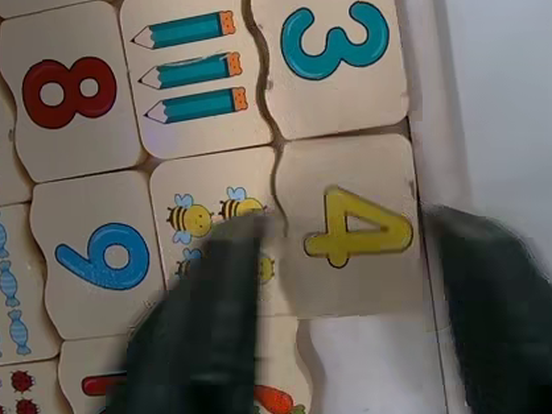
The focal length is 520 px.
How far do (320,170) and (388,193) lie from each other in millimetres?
15

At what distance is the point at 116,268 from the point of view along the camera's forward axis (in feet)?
0.375

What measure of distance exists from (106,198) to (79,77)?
0.026m

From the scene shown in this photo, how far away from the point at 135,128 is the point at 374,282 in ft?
0.197

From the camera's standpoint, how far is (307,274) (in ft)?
0.358

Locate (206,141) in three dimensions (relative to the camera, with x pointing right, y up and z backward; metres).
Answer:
(-0.015, 0.014, -0.108)

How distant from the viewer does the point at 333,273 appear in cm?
10.8

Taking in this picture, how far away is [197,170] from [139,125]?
16 millimetres

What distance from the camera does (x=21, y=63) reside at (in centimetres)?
11.1

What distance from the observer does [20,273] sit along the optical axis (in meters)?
0.119

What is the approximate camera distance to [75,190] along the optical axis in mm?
113

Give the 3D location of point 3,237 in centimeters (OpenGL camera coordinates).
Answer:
(-6.2, -0.7, -11.8)

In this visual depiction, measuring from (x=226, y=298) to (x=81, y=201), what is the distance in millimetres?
55

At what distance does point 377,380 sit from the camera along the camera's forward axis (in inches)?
4.42

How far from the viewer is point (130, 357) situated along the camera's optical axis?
0.070 metres

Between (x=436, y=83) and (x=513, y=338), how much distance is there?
56 mm

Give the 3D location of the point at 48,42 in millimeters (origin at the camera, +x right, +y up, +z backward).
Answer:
(-49, 35, -109)

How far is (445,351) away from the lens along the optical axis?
10.9 centimetres
